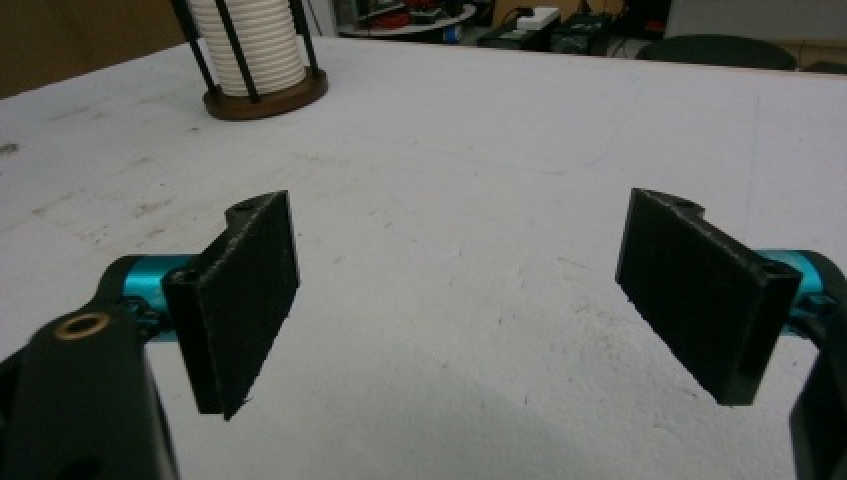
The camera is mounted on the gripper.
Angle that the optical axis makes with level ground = 39°
